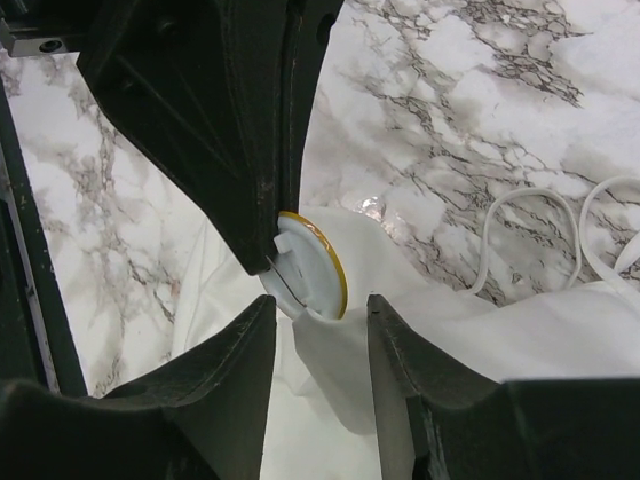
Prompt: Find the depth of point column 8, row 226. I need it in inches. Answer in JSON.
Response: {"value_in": 17.1}

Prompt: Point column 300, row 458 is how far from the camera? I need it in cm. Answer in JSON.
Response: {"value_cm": 24.7}

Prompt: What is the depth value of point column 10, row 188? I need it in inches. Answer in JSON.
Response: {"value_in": 18.0}

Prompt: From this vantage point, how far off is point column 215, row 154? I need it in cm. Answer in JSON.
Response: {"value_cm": 13.7}

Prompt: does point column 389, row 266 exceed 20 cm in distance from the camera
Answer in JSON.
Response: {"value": true}

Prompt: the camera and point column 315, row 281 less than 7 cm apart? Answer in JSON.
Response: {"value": false}

